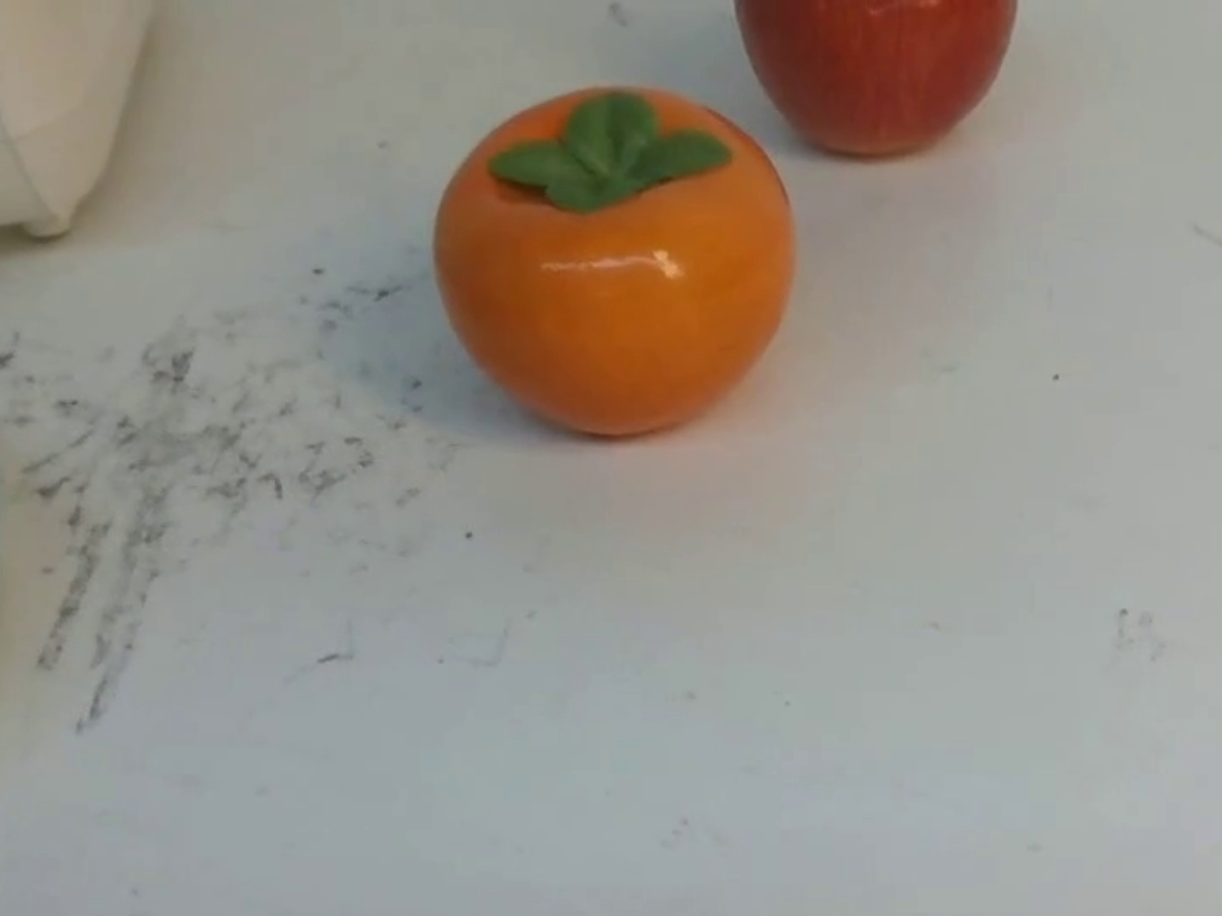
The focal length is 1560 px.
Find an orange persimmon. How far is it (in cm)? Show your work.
Pixel: (614, 218)
Opposite edges: (493, 378), (741, 130)
Size in the image = √((741 - 493)² + (378 - 130)²) = 351 px
True size ≈ 7.9 cm
Distance = focal length × true size / size in the image = 1560 × 7.9 / 351 = 35.1 cm
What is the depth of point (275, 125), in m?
0.497
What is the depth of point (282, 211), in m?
0.457
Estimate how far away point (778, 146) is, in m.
0.475
